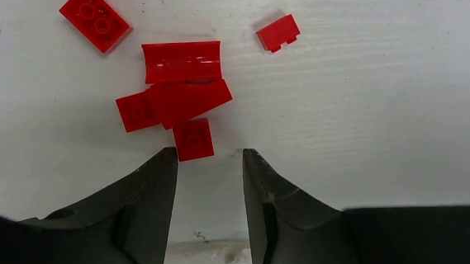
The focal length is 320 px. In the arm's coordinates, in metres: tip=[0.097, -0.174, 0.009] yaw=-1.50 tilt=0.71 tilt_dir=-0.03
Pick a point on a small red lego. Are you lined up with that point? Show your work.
Small red lego: at (192, 135)
Spot straight below the gripper: (213, 155)
Error right in the picture ≈ -0.009 m
Error up in the picture ≈ 0.011 m
Picture right, in the arm's axes = (cos(yaw), sin(yaw)) = (cos(-1.50), sin(-1.50)) = (0.071, -0.997)
Picture up, in the arm's axes = (-sin(yaw), cos(yaw)) = (0.997, 0.071)
Move = error right * picture right + error up * picture up = -0.009 * (0.071, -0.997) + 0.011 * (0.997, 0.071) = (0.010, 0.010) m
Goal = tip + move = (0.097, -0.174) + (0.010, 0.010) = (0.107, -0.164) m
Length of the move = sqrt(0.010^2 + 0.010^2) = 0.014 m
Lined up (within 0.02 m)? 0.014 < 0.02, so yes
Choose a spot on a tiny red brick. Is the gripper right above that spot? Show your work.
Tiny red brick: at (137, 115)
Spot straight below the gripper: (213, 155)
Error right in the picture ≈ -0.034 m
Error up in the picture ≈ 0.019 m
Picture right, in the arm's axes = (cos(yaw), sin(yaw)) = (cos(-1.50), sin(-1.50)) = (0.071, -0.997)
Picture up, in the arm's axes = (-sin(yaw), cos(yaw)) = (0.997, 0.071)
Move = error right * picture right + error up * picture up = -0.034 * (0.071, -0.997) + 0.019 * (0.997, 0.071) = (0.017, 0.035) m
Goal = tip + move = (0.097, -0.174) + (0.017, 0.035) = (0.114, -0.139) m
Length of the move = sqrt(0.017^2 + 0.035^2) = 0.039 m
Lined up (within 0.02 m)? 0.039 >= 0.02, so no
